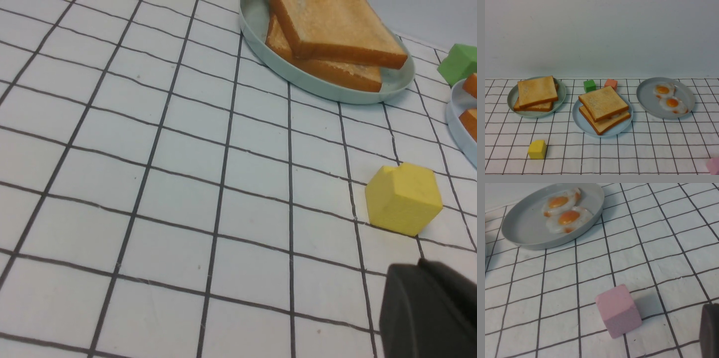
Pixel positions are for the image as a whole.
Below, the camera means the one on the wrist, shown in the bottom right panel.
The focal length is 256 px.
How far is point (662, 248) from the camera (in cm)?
34.2
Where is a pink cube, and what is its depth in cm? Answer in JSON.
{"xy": [618, 310], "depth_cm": 24.4}
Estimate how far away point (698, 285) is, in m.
0.287
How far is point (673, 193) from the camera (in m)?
0.427
